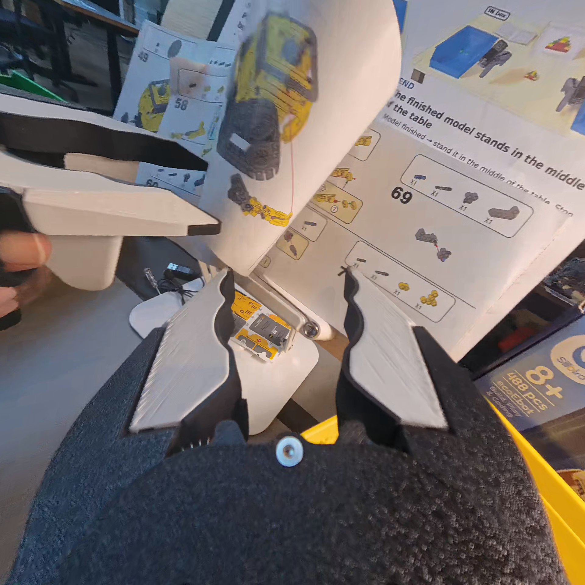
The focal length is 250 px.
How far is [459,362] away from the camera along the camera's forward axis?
0.431m

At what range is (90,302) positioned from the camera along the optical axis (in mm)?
308

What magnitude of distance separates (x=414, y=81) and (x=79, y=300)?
0.398 metres

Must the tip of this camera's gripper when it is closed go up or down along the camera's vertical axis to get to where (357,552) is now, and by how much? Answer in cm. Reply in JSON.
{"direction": "down", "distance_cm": 5.6}

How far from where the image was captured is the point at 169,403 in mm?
65

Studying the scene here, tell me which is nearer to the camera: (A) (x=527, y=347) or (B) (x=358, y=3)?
(B) (x=358, y=3)

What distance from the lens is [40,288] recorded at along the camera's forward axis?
14.7cm

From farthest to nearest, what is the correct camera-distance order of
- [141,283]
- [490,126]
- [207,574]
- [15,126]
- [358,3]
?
[141,283], [490,126], [15,126], [358,3], [207,574]

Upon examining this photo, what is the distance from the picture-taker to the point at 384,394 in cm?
6.7

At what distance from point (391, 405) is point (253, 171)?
0.115 metres

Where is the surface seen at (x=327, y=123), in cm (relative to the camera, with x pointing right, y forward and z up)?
(1.7, 11.9, 8.2)

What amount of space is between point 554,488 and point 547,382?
9.5 cm

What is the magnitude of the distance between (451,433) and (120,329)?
1.120 feet

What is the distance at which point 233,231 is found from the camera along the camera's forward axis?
0.132 meters

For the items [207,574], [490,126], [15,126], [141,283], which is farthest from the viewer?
[141,283]

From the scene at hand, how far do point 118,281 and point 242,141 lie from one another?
318 mm

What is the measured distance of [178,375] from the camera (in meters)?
0.072

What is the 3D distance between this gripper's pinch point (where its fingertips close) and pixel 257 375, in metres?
0.200

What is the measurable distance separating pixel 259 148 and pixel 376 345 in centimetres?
10.5

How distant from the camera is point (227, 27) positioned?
0.190 metres

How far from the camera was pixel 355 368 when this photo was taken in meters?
0.075

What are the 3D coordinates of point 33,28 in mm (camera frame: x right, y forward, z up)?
(-2191, 2080, 2235)

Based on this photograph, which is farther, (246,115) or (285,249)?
(285,249)

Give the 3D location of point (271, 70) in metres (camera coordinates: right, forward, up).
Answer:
(-0.009, 0.113, 0.102)

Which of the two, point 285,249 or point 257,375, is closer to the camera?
point 285,249

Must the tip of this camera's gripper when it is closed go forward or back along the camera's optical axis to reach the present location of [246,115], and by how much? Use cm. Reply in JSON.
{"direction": "back", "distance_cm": 3.3}

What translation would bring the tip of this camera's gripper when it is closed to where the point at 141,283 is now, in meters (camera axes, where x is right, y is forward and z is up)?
(-0.217, 0.201, -0.001)
